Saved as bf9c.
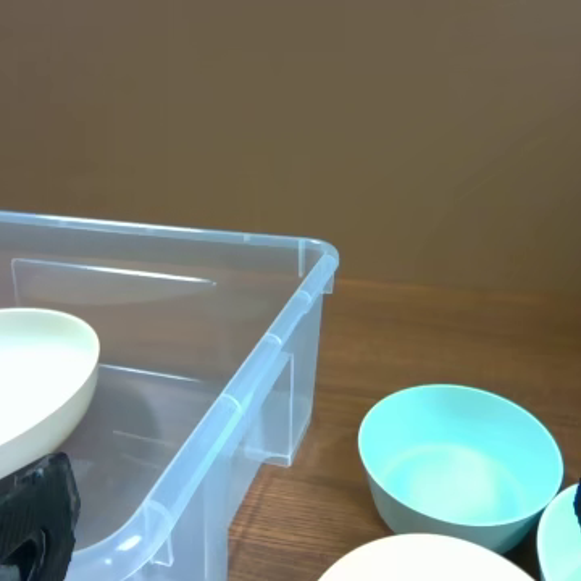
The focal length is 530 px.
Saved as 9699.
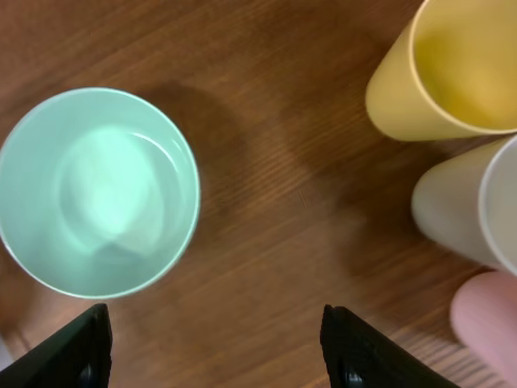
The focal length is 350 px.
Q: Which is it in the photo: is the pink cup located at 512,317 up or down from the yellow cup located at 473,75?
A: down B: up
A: A
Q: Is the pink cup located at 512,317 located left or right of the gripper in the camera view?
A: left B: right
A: B
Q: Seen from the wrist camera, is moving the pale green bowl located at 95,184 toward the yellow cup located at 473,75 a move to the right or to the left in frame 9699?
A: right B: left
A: A
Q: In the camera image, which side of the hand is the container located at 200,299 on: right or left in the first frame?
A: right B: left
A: B
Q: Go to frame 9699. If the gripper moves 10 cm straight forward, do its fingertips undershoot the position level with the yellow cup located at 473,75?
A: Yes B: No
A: A
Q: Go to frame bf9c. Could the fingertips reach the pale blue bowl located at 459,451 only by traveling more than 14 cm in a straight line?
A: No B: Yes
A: B
